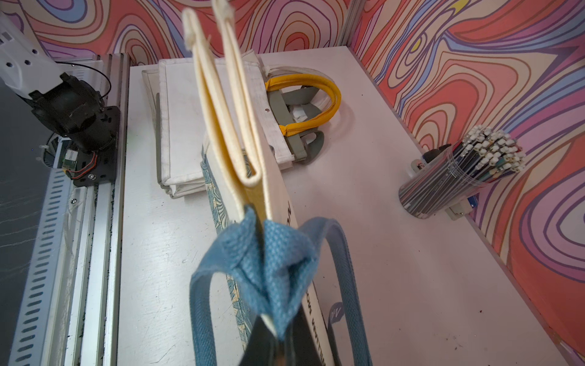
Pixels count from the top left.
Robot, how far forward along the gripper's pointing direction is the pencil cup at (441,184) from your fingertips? 26.9 centimetres
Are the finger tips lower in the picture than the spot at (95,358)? no
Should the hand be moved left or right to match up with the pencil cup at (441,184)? right
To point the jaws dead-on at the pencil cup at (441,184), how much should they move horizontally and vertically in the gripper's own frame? right by 28.5 centimetres, down by 8.0 centimetres
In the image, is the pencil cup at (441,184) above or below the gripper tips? above
